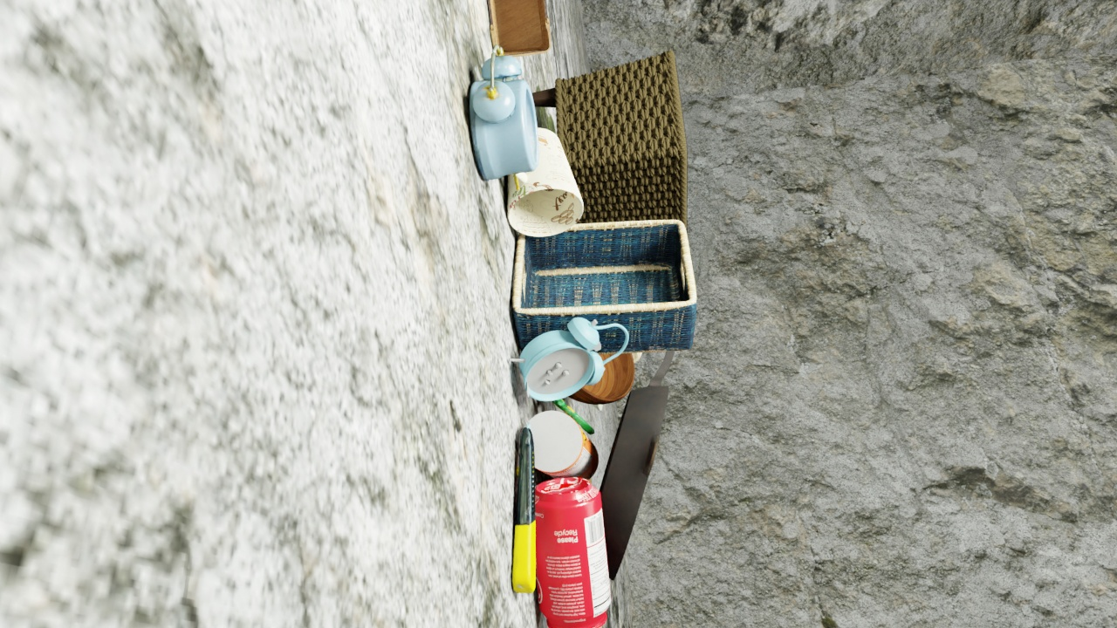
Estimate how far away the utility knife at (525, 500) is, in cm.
74.7
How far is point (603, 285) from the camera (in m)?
0.834
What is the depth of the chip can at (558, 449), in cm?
89.9
